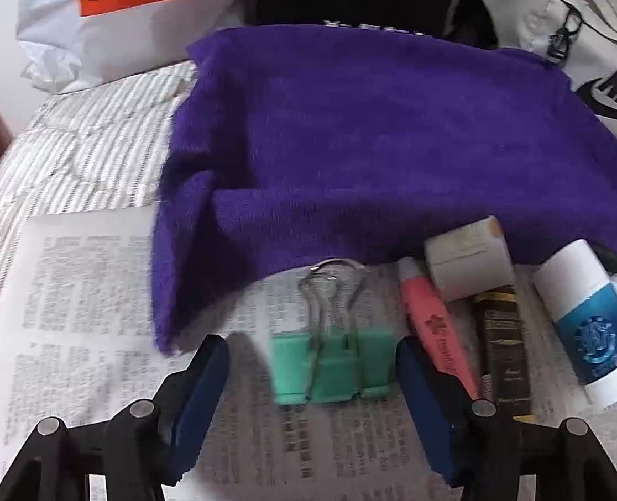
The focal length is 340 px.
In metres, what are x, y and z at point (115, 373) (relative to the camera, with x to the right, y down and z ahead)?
(-0.078, 0.049, 0.114)

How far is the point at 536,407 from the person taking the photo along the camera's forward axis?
110mm

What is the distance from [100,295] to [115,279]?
0.035 feet

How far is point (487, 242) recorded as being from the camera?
0.117 meters

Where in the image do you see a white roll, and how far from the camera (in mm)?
[470,258], 120 mm

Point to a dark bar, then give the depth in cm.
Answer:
(503,346), 11.9 cm

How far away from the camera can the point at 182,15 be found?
225mm

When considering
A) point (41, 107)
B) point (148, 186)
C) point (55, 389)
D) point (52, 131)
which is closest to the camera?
point (55, 389)

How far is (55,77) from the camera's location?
0.232 meters

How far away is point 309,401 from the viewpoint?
0.111m

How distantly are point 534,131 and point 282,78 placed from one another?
0.703 ft

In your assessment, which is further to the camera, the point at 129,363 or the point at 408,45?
the point at 408,45

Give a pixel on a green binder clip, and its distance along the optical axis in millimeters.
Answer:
(331,362), 110 millimeters

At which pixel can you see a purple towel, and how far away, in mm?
(373, 147), 194 mm

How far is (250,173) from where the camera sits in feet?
0.574

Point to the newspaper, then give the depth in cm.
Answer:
[262,479], 9.7 cm

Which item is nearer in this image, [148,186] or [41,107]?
[148,186]

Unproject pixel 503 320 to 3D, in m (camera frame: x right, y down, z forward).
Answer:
(0.083, 0.030, 0.126)

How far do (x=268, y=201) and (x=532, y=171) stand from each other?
0.190 m

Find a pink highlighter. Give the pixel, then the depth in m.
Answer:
[434, 341], 0.118 m

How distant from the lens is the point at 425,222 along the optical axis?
130 mm

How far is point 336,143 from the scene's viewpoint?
194mm
